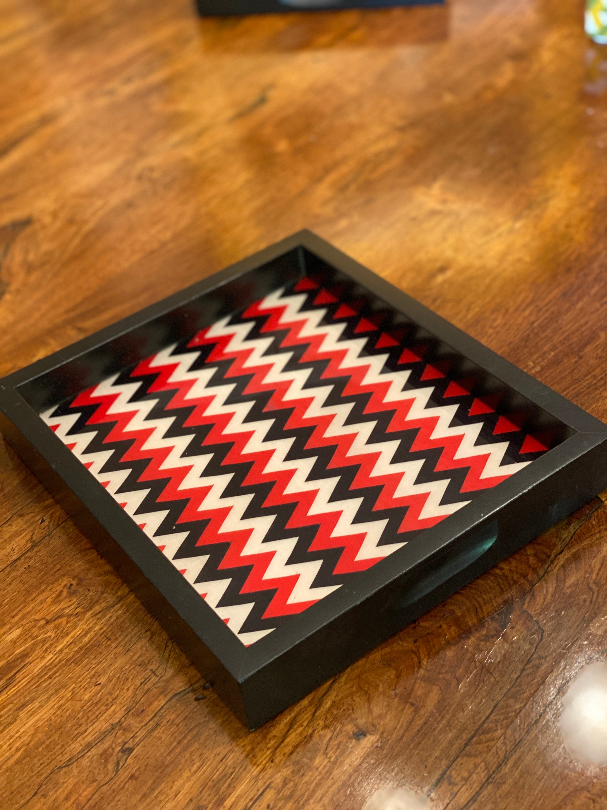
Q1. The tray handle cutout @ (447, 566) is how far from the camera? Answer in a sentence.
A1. From the lens, the tray handle cutout @ (447, 566) is about 32.5 inches away.

